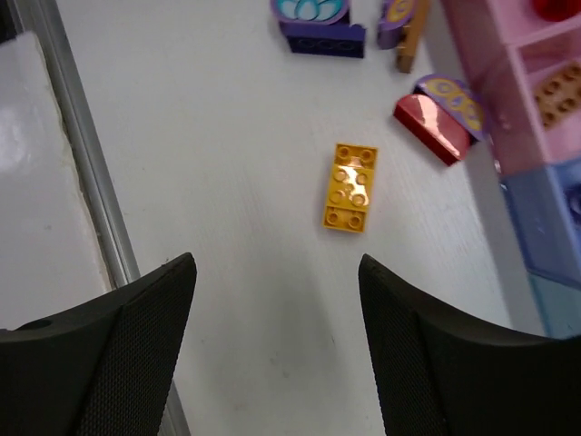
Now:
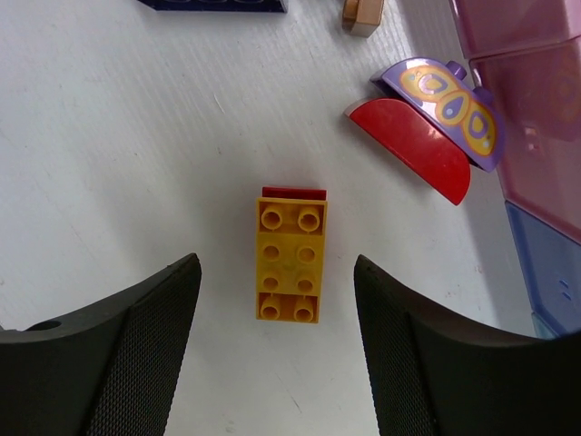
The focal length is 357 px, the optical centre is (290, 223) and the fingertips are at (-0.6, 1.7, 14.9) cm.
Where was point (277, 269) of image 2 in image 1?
[342, 187]
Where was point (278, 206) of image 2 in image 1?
[348, 146]
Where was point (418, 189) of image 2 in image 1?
[437, 166]
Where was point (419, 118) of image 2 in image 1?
[436, 105]
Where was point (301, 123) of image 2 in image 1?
[365, 119]
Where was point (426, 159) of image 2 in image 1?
[440, 130]
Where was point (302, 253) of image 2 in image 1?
[360, 176]
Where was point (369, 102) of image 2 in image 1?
[407, 96]
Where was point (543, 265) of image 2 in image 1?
[524, 214]
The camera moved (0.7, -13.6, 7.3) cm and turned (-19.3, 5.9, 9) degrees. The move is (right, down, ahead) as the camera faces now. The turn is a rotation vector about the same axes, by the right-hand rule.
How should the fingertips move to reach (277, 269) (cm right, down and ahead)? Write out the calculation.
In image 1: (342, 187)
Lens distortion: small
Without the rotation = (342, 187) rotated by (19.3, -5.9, -9) degrees = (291, 52)
Shift in y = 52 − 269 = -217 px
Pixels from centre = 52 − 223 = -171 px
Depth = (focal length × move down − pixels from centre × move ahead) ÷ shift = (357 × (-13.6) − (-171) × 7.3) ÷ (-217) = (-4855.2 − (-1248.3)) ÷ (-217) = -3606.9 ÷ (-217) = 16.6 cm
Right of the camera = (x − centre x) × depth ÷ focal length = (277 − 290) × 16.6 ÷ 357 = -0.6 cm
Down from the camera = (y − centre y) × depth ÷ focal length = (269 − 223) × 16.6 ÷ 357 = 2.1 cm
Offset = (right, down, depth) − fingertips = (-0.6, 2.1, 16.6) − (-0.6, 1.7, 14.9) = (0.0, 0.4, 1.7) cm
Would the fingertips close on that exact spot? maybe
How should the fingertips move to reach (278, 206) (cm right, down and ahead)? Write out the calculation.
In image 1: (348, 146)
Lens distortion: small
Without the rotation = (348, 146) rotated by (19.3, -5.9, -9) degrees = (292, 0)
Shift in y = 0 − 206 = -206 px
Pixels from centre = 0 − 223 = -223 px
Depth = (focal length × move down − pixels from centre × move ahead) ÷ shift = (357 × (-13.6) − (-223) × 7.3) ÷ (-206) = (-4855.2 − (-1627.9)) ÷ (-206) = -3227.3 ÷ (-206) = 15.7 cm
Right of the camera = (x − centre x) × depth ÷ focal length = (278 − 290) × 15.7 ÷ 357 = -0.5 cm
Down from the camera = (y − centre y) × depth ÷ focal length = (206 − 223) × 15.7 ÷ 357 = -0.7 cm
Offset = (right, down, depth) − fingertips = (-0.5, -0.7, 15.7) − (-0.6, 1.7, 14.9) = (0.1, -2.4, 0.8) cm
Would the fingertips close on that exact spot? no
